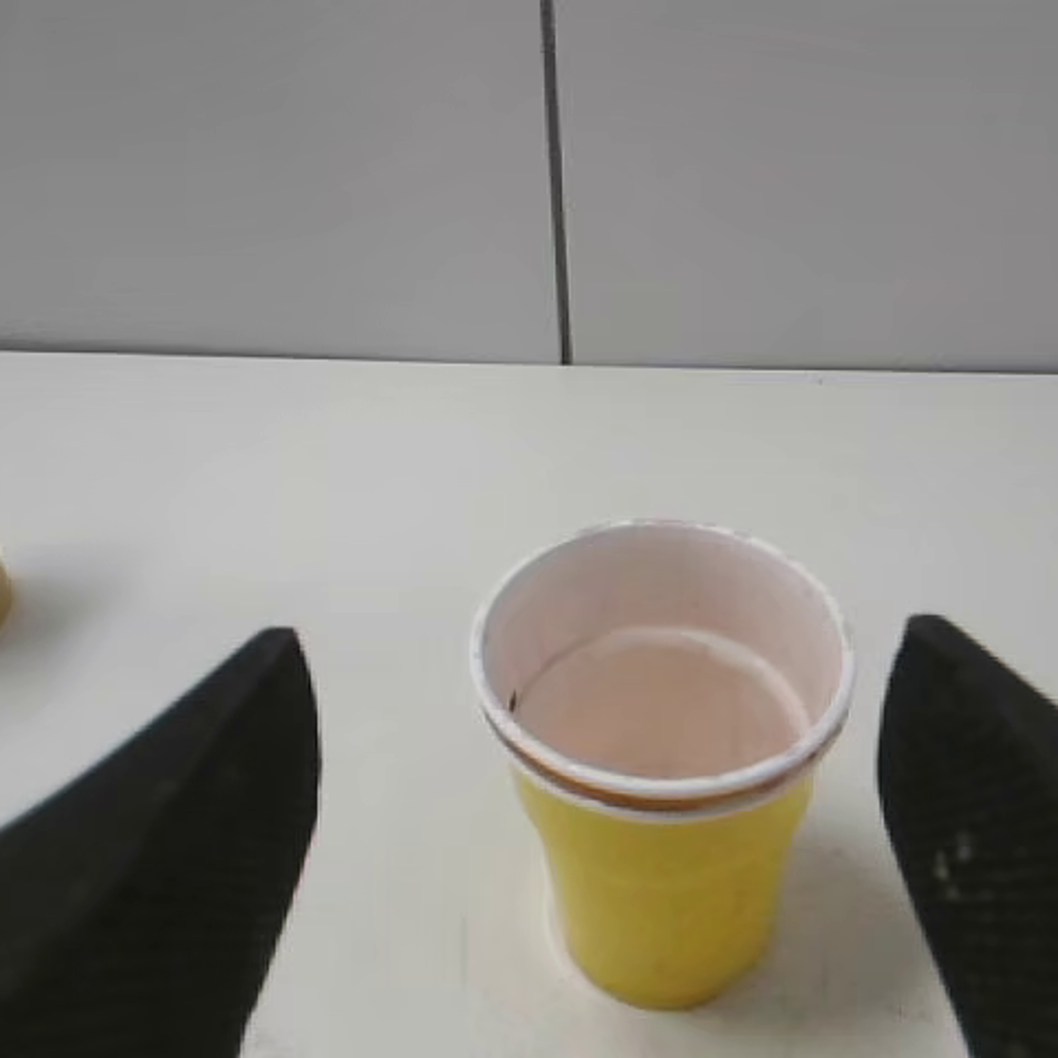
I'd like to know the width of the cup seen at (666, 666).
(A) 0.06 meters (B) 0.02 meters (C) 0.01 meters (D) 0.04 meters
A

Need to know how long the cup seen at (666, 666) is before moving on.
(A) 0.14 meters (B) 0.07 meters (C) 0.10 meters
C

